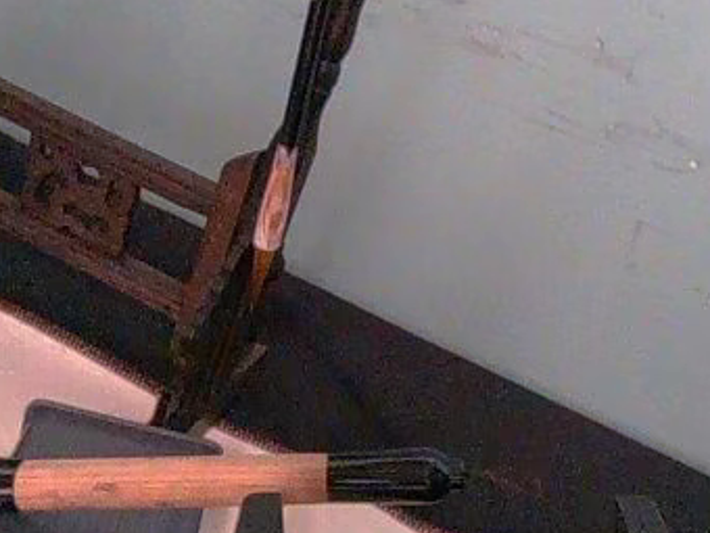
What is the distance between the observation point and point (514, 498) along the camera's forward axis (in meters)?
0.376

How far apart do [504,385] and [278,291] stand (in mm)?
137

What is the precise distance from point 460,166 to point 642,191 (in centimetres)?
9.6

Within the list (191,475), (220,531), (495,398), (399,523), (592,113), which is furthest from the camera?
(495,398)

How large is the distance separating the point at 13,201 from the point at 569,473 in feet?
0.932

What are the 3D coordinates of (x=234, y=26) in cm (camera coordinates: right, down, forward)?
(-6.6, -13.3, 45.7)

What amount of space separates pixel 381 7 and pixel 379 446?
8.74 inches

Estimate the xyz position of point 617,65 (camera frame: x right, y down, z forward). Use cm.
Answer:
(12.9, -9.9, 39.6)

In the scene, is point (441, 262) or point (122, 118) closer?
point (441, 262)

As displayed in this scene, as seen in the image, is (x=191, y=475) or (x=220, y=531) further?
(x=220, y=531)

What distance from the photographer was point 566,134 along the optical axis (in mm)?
416

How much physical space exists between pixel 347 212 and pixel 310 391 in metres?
0.121

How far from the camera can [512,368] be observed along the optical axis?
473 millimetres

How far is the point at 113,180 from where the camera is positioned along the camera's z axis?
32.0cm

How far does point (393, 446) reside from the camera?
1.250 feet

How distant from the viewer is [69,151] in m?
0.322

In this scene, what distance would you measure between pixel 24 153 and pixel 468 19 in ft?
0.927

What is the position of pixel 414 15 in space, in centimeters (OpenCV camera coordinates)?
(3.1, -12.9, 42.2)

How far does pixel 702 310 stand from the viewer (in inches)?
16.69

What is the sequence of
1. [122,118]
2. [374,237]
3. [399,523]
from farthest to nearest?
[122,118], [374,237], [399,523]

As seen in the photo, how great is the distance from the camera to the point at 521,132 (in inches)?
16.69

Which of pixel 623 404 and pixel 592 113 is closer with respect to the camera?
pixel 592 113

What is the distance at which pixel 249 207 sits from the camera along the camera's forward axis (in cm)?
29.2
